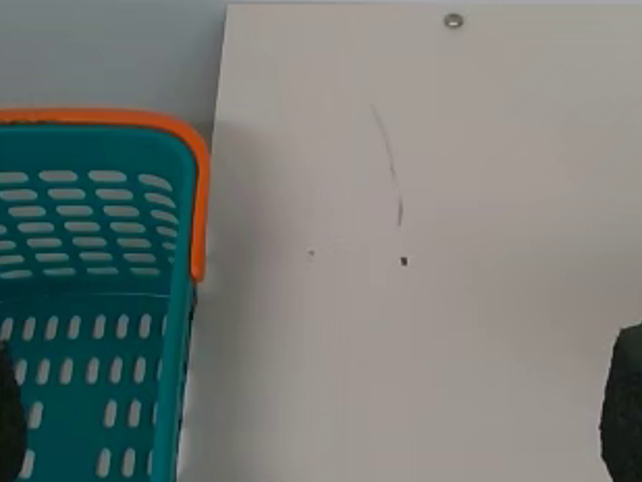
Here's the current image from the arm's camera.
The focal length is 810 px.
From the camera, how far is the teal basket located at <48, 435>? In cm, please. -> 60.1 cm.
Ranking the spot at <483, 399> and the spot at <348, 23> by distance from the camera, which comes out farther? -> The spot at <348, 23>.
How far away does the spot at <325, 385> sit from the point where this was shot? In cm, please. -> 46.7 cm.
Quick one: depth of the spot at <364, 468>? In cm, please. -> 44.1 cm.
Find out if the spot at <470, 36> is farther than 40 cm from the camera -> Yes.
